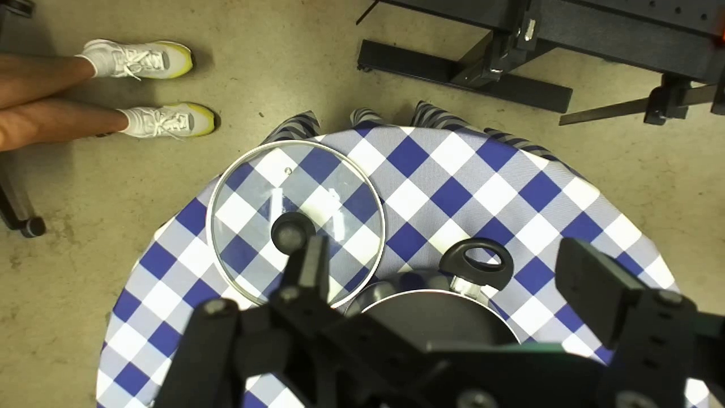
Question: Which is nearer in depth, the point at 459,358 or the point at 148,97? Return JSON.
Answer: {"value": "point at 459,358"}

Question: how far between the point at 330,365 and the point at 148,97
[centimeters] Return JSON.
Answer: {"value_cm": 143.2}

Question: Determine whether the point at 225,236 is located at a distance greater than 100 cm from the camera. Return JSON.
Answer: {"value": false}

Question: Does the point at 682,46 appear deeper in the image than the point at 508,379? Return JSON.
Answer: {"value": true}

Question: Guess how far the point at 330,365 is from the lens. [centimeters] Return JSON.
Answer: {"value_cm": 9.4}

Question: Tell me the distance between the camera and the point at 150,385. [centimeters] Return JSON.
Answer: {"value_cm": 63.7}

